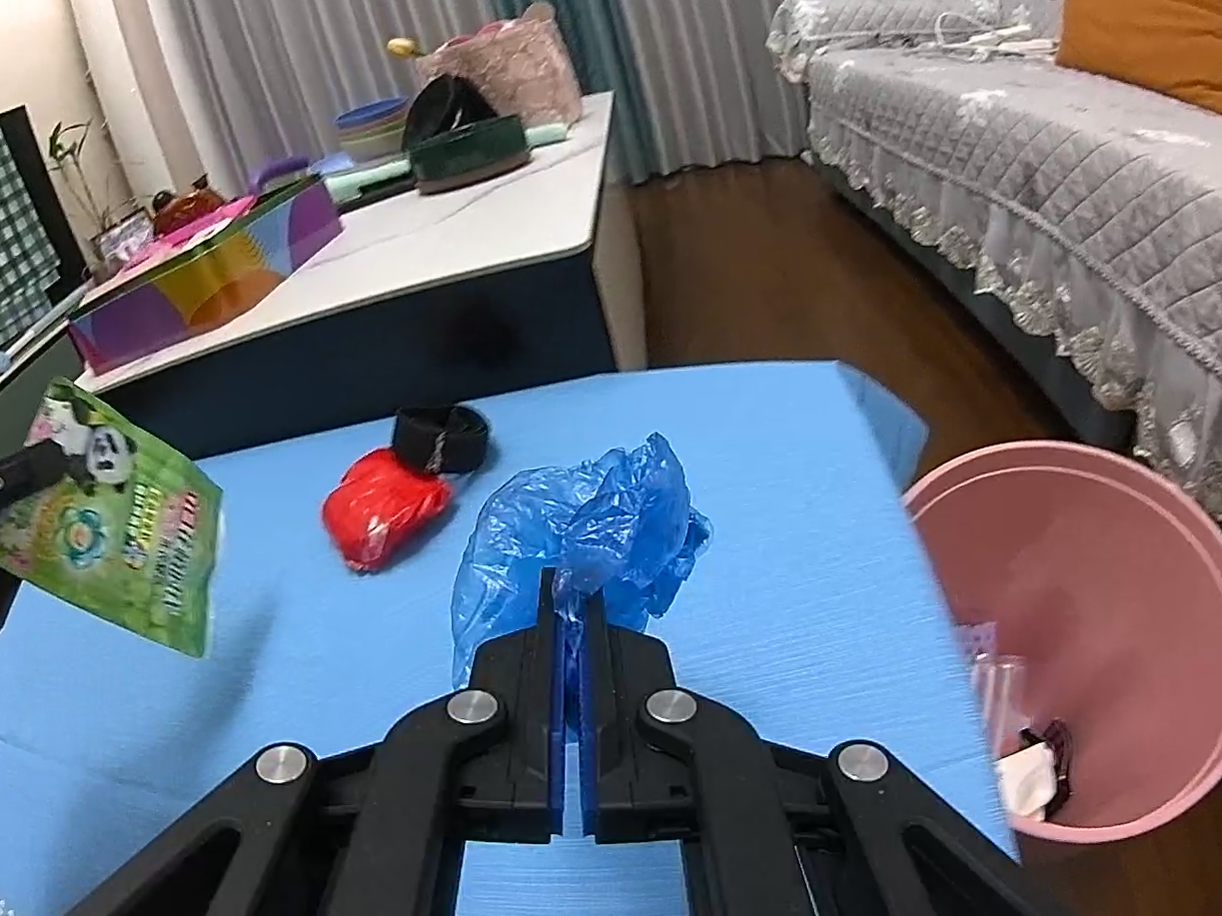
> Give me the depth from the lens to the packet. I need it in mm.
216
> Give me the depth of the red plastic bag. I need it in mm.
326
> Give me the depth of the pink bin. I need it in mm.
315
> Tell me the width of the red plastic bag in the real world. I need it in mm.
61
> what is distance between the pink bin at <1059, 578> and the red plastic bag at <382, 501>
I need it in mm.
445
